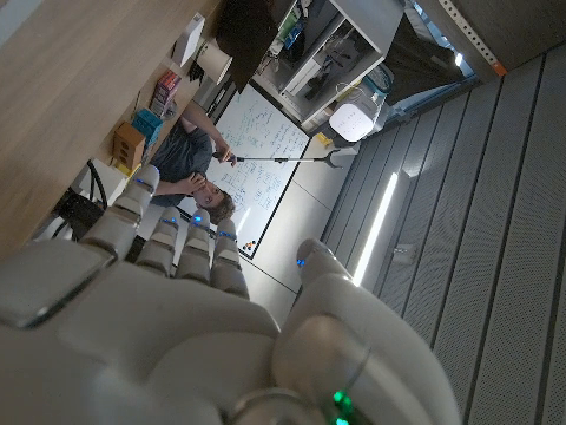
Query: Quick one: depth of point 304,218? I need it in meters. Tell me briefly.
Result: Looking through the camera, point 304,218 is about 2.59 metres away.
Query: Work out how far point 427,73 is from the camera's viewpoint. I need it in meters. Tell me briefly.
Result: The image puts point 427,73 at a depth of 2.27 metres.
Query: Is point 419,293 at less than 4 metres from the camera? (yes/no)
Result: yes
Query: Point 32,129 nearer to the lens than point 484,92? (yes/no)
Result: yes
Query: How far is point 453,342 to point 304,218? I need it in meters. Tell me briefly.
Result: The distance separating point 453,342 and point 304,218 is roughly 1.41 metres.
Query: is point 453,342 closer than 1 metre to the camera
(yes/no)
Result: no
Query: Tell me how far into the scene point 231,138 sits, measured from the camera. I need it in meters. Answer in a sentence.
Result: From where the picture was taken, point 231,138 is about 2.12 metres away.
